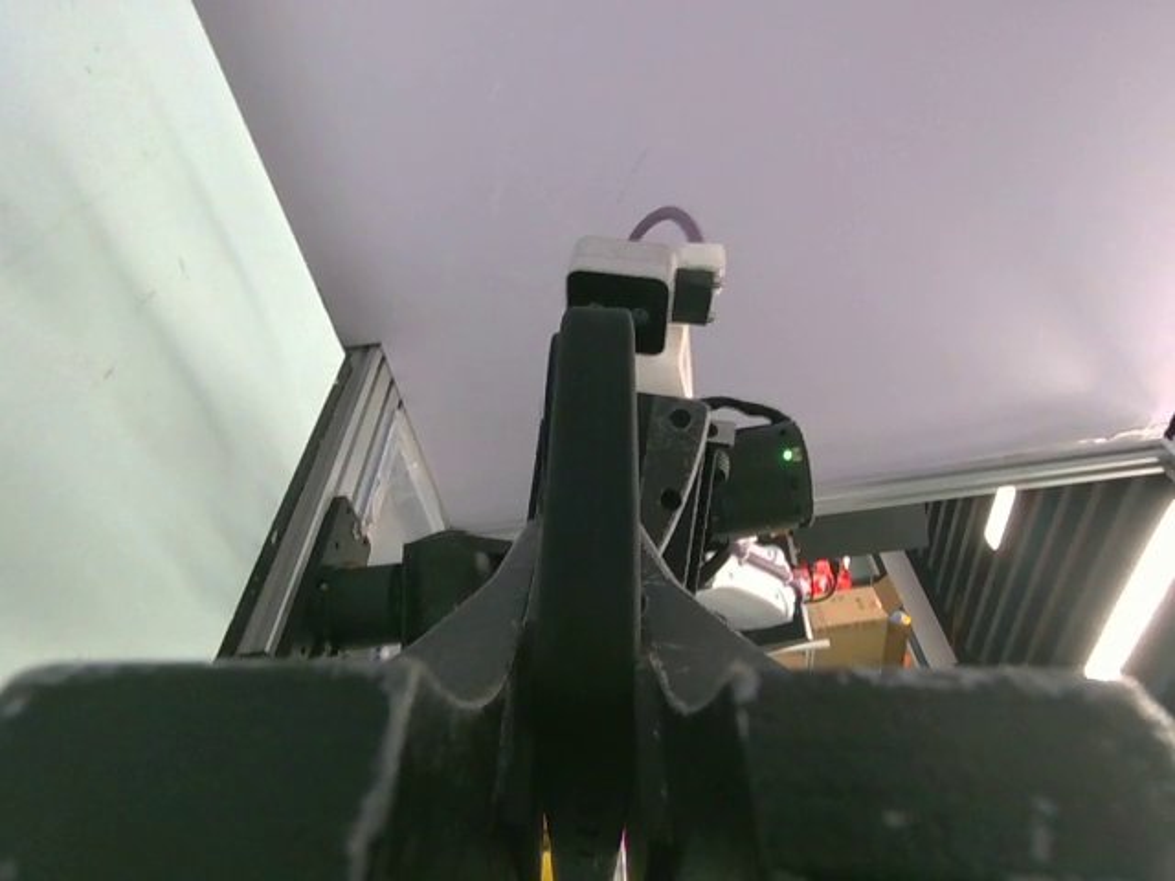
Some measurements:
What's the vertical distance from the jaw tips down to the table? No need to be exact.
25 cm
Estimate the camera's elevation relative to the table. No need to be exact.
27 cm
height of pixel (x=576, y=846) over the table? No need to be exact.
25 cm
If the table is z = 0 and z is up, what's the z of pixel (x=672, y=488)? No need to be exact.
27 cm
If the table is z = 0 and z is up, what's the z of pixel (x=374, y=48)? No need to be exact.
9 cm
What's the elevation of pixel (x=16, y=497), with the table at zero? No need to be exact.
0 cm
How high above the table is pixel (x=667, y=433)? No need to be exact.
28 cm
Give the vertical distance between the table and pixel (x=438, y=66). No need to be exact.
14 cm
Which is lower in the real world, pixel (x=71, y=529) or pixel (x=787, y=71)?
pixel (x=71, y=529)
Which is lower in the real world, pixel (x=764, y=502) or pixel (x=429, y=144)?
pixel (x=429, y=144)
